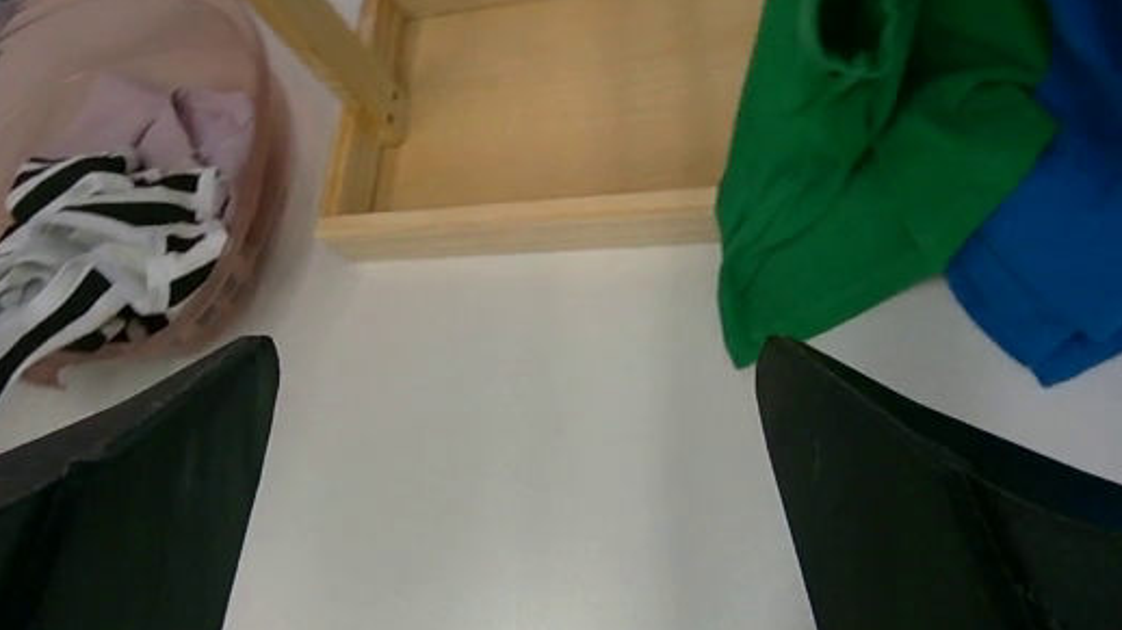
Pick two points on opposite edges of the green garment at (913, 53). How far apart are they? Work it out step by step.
Physical span: about 15.6 cm
Endpoints: (762, 17), (1036, 82)
Apparent span = sqrt((1036 - 762)^2 + (82 - 17)^2) = 282 px
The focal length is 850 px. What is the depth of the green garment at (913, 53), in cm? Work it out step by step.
Distance = focal length * physical span / apparent span = 850 * 15.6 / 282 = 47.0 cm
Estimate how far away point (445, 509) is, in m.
0.551
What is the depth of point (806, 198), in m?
0.487
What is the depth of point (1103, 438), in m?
0.441
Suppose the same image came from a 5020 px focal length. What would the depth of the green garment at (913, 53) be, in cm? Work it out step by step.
Distance = focal length * physical span / apparent span = 5020 * 15.6 / 282 = 277.7 cm
